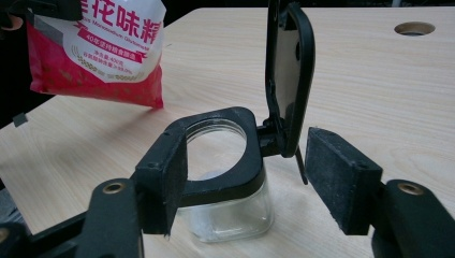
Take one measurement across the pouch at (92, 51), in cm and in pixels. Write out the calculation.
Real size ≈ 14.0 cm
Edges: (28, 49), (161, 54)
Size in the image = √((161 − 28)² + (54 − 49)²) = 133 px
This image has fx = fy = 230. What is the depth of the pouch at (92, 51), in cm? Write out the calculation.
Distance from the camera = focal length × real size ÷ size in the image = 230 × 14.0 ÷ 133 = 24.2 cm
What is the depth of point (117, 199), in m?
0.06
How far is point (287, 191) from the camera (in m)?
0.21
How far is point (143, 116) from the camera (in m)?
0.35
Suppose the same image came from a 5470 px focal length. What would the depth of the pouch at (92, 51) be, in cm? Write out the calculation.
Distance from the camera = focal length × real size ÷ size in the image = 5470 × 14.0 ÷ 133 = 575.8 cm
